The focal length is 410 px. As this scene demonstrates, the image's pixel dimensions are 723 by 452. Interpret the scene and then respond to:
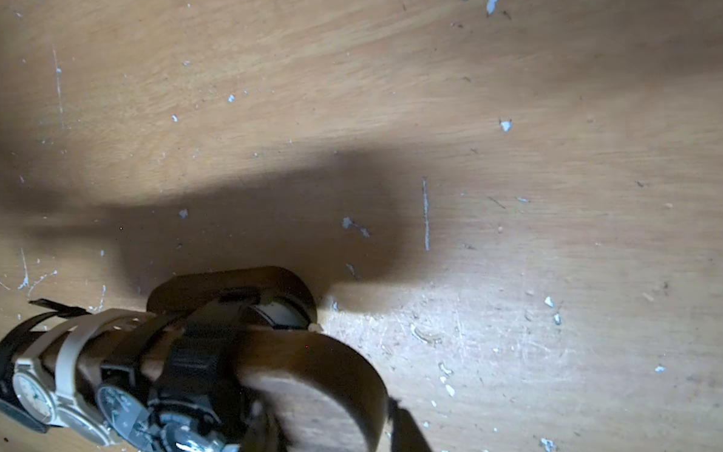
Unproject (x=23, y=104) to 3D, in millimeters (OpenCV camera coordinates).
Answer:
(-269, -90, 294)

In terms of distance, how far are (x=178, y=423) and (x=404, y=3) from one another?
17.4cm

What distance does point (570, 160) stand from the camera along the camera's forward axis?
165mm

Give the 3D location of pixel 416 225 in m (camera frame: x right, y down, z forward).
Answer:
(0.025, -0.001, 0.196)

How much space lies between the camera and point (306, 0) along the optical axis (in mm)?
186

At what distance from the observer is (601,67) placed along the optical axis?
0.501ft

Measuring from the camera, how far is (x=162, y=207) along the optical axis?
26.1cm

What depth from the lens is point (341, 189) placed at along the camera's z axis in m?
0.206

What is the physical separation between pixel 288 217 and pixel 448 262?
87 mm

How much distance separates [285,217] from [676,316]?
0.566ft

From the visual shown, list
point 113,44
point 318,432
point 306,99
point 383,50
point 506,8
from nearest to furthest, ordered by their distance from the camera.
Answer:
point 318,432 → point 506,8 → point 383,50 → point 306,99 → point 113,44

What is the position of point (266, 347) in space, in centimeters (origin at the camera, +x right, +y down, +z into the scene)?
(-3.4, 3.9, 14.3)

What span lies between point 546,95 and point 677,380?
0.373 feet

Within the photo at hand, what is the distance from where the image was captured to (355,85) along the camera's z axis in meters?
0.189

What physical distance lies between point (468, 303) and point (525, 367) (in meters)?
0.035

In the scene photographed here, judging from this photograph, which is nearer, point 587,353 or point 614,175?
point 614,175

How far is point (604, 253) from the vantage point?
0.555 ft

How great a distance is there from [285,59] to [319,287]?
115 millimetres

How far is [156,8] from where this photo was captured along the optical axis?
22.1cm

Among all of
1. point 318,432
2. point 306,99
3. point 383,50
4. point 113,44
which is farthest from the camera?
point 113,44

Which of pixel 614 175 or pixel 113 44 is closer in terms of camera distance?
pixel 614 175

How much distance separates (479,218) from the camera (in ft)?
0.603
